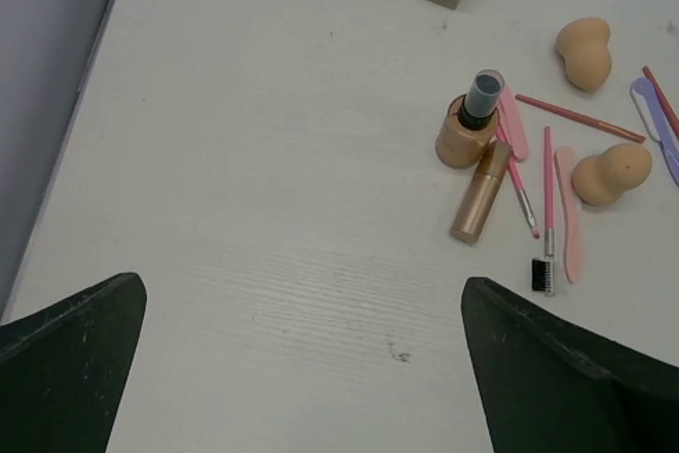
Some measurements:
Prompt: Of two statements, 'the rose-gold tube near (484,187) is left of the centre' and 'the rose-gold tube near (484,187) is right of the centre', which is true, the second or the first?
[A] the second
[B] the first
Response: [A] the second

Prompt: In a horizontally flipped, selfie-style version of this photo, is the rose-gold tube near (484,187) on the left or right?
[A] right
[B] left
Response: [B] left

